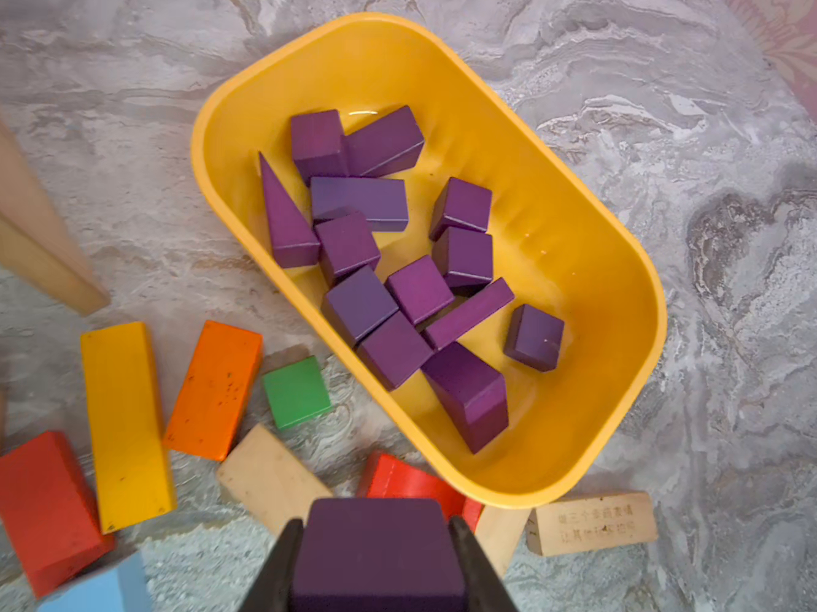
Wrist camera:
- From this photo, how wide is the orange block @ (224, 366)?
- Looks like 3.1 cm.
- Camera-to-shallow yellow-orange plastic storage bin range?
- 25.8 cm from the camera.
